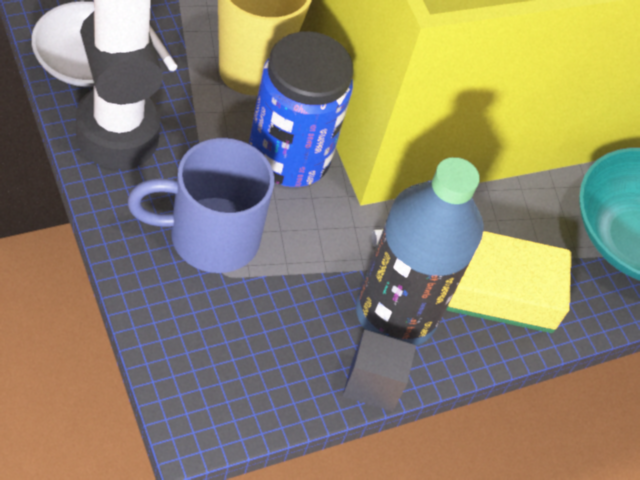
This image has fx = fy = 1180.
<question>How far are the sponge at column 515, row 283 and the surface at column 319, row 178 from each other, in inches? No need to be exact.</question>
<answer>8 inches.</answer>
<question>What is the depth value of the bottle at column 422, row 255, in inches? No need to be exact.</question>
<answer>33 inches.</answer>
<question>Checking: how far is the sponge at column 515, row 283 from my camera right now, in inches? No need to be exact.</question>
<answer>37 inches.</answer>
